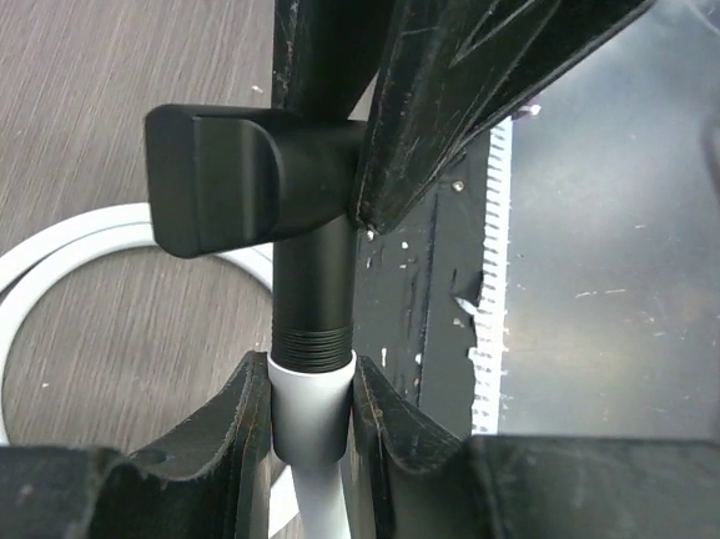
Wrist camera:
Operator: Okay, and how long is the black fitting at x=313, y=262?
Robot: 3.3 cm.
Operator: Ignore everything else; how wide is the black fitting at x=313, y=262?
Robot: 1.9 cm.
Operator: What's the depth of the white hose at x=97, y=233 in this frame?
Robot: 29.3 cm.
Operator: i need the depth for the black fitting at x=313, y=262
Robot: 11.0 cm.
